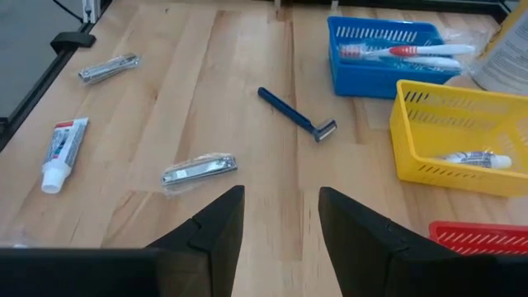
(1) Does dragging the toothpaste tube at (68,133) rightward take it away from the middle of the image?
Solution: no
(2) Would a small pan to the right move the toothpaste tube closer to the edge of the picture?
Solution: yes
